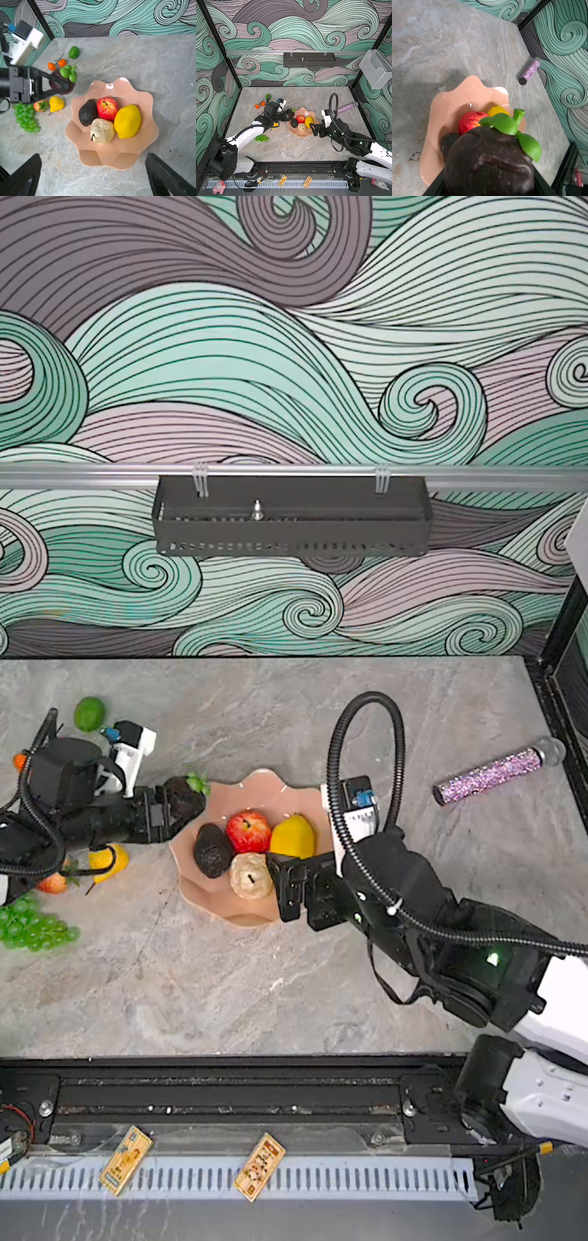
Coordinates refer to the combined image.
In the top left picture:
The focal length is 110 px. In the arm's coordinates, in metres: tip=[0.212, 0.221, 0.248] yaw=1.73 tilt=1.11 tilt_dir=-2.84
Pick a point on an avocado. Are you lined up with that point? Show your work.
Avocado: at (88, 112)
Spot straight below the gripper: (118, 173)
Gap right in the image ~ -0.059 m
Gap up in the image ~ 0.133 m
Image right, in the arm's axes = (cos(yaw), sin(yaw)) = (cos(1.73), sin(1.73)) = (-0.159, 0.987)
Image up, in the arm's axes = (-sin(yaw), cos(yaw)) = (-0.987, -0.159)
Move = gap right * image right + gap up * image up = -0.059 * (-0.159, 0.987) + 0.133 * (-0.987, -0.159) = (-0.122, -0.079) m
Target = tip + move = (0.212, 0.221) + (-0.122, -0.079) = (0.090, 0.142) m
Distance to move = sqrt((-0.122)**2 + (-0.079)**2) = 0.145 m
Lined up (within 0.02 m)? 0.145 >= 0.02, so no
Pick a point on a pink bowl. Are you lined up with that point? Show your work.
Pink bowl: at (118, 157)
Spot straight below the gripper: (118, 173)
Gap right in the image ~ 0.008 m
Gap up in the image ~ 0.027 m
Image right, in the arm's axes = (cos(yaw), sin(yaw)) = (cos(1.73), sin(1.73)) = (-0.159, 0.987)
Image up, in the arm's axes = (-sin(yaw), cos(yaw)) = (-0.987, -0.159)
Move = gap right * image right + gap up * image up = 0.008 * (-0.159, 0.987) + 0.027 * (-0.987, -0.159) = (-0.028, 0.004) m
Target = tip + move = (0.212, 0.221) + (-0.028, 0.004) = (0.184, 0.225) m
Distance to move = sqrt((-0.028)**2 + 0.004**2) = 0.028 m
Lined up (within 0.02 m)? 0.028 >= 0.02, so no
